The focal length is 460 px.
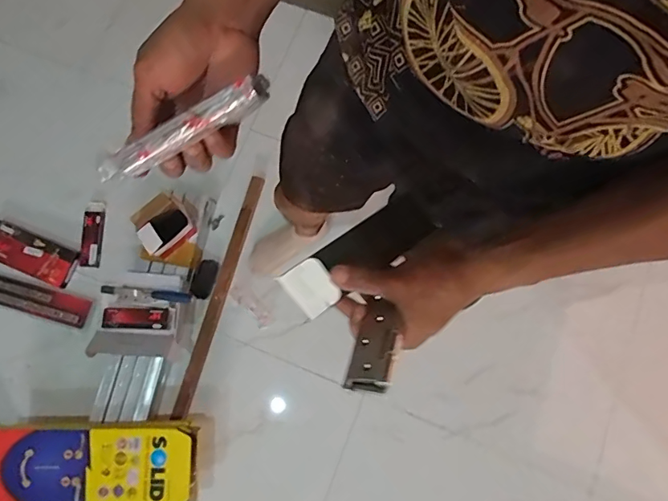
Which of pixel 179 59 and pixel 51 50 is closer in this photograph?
pixel 179 59

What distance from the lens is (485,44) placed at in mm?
282

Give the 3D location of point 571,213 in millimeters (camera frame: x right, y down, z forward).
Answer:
(189, -30, 390)

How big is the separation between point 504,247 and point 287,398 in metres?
0.993

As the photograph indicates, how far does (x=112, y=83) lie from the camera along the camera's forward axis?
60.14 inches

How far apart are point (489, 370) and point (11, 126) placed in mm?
1622

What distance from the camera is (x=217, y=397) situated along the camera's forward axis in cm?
122.4

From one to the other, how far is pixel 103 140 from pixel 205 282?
655mm

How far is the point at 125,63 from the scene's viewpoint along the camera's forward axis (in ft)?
5.070

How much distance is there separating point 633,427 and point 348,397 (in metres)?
0.724

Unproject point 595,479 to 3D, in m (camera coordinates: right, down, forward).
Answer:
(0.643, 0.569, 1.208)

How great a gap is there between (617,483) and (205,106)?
137.3cm

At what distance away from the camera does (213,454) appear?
1186 millimetres

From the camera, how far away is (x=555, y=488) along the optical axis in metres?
1.212

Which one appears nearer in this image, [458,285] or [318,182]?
[458,285]

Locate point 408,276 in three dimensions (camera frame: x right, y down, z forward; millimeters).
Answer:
(66, 24, 425)

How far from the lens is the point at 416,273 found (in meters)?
0.424

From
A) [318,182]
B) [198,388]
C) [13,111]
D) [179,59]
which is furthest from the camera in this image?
[13,111]

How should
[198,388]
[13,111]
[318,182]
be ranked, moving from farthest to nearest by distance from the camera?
1. [13,111]
2. [198,388]
3. [318,182]

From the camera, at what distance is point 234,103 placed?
342 millimetres

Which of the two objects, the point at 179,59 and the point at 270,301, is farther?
the point at 270,301

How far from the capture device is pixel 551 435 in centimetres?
123.8

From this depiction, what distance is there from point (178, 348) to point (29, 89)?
102.2cm
